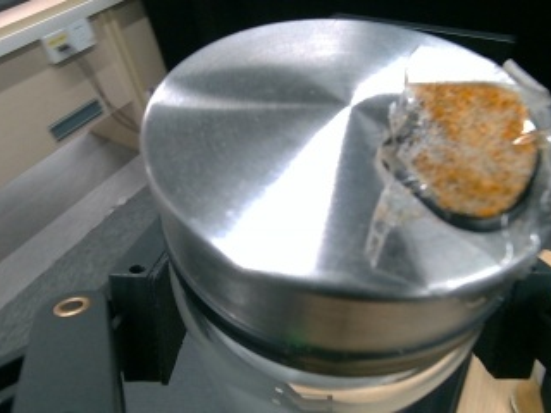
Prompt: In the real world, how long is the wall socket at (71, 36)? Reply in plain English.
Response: The longest visible dimension of the wall socket at (71, 36) is 0.19 m.

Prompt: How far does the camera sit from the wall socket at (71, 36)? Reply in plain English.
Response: The photo places the wall socket at (71, 36) at a depth of 1.34 m.

